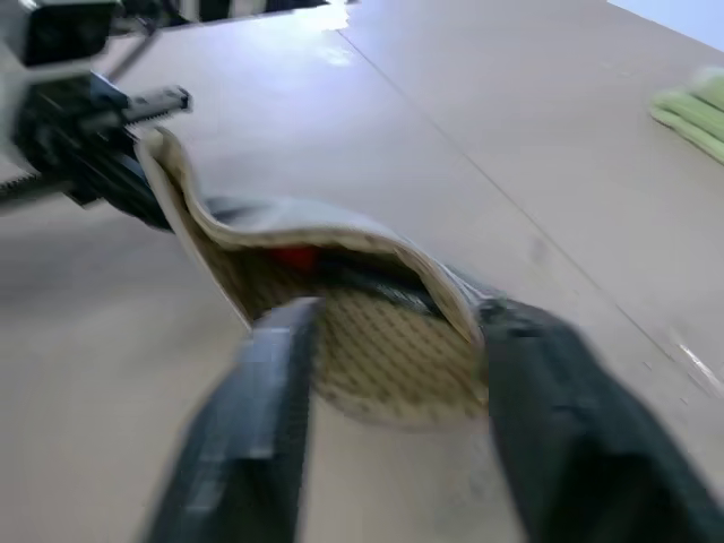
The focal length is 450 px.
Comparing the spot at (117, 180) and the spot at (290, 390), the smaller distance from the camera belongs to the spot at (290, 390).
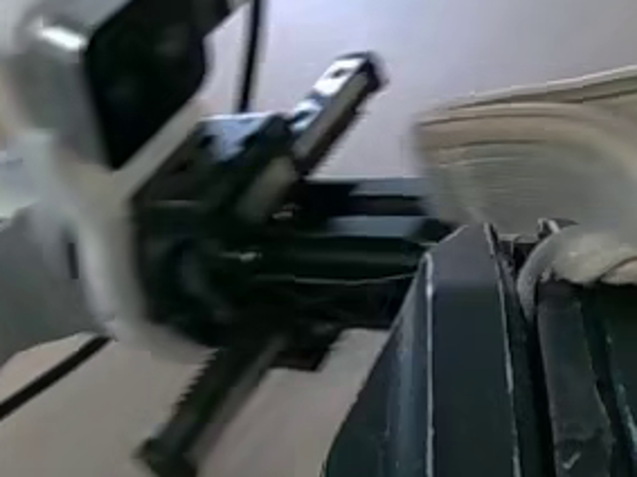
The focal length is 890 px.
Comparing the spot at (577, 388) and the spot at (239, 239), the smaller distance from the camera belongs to the spot at (577, 388).
